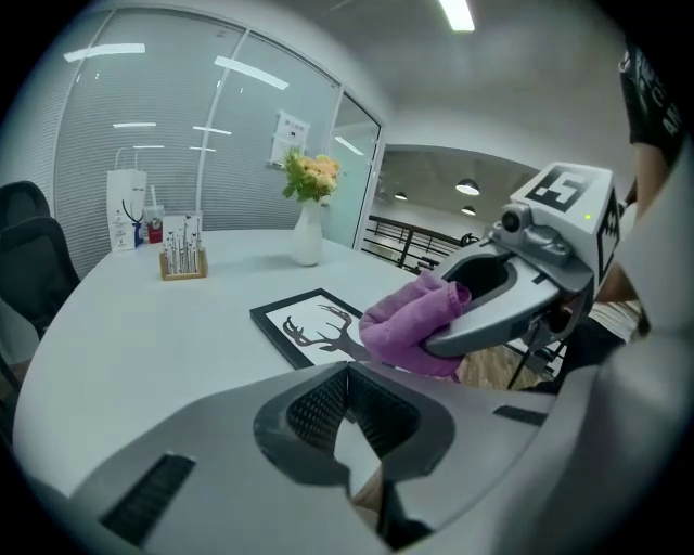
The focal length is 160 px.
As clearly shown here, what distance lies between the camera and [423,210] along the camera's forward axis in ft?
12.51

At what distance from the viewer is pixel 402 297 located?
118 mm

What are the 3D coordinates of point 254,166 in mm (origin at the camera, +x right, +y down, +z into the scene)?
(-746, -906, 1060)

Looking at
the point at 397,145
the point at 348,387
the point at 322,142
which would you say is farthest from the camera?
the point at 397,145

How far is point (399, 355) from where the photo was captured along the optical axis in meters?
0.11

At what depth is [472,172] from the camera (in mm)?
2531

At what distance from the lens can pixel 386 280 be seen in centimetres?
51.1

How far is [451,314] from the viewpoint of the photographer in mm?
84

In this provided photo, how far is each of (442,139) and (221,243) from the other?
258.4 centimetres

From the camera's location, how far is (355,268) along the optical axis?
0.56m

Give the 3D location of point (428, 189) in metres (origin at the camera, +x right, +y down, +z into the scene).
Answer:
(2.053, -2.255, 3.560)

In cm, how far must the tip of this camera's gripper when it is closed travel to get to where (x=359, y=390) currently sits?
2.7

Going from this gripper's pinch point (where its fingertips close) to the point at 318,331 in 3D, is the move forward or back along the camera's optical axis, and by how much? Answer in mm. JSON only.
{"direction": "forward", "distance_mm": 120}

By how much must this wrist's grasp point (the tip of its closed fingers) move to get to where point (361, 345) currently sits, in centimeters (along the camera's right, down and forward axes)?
(1.3, 4.1, 11.2)

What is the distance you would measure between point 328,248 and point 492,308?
0.70 m

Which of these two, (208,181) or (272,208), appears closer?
(208,181)

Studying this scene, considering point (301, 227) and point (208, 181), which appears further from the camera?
point (208, 181)

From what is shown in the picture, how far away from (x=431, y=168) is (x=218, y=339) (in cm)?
475.4

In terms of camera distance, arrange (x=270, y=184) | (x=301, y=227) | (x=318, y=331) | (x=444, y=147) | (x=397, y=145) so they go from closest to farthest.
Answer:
(x=318, y=331)
(x=301, y=227)
(x=270, y=184)
(x=444, y=147)
(x=397, y=145)

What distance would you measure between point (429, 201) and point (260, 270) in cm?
444.1

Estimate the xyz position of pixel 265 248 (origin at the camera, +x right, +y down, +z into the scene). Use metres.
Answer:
(-0.304, -0.111, 0.565)

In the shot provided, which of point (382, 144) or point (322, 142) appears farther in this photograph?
point (382, 144)

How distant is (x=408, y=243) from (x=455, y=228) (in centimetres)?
256.7

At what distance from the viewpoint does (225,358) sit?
0.504 feet

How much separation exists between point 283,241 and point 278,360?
63.8cm

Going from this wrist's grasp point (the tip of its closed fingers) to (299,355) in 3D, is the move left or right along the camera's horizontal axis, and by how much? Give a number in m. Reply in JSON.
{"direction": "left", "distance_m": 0.064}

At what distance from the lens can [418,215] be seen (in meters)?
3.89
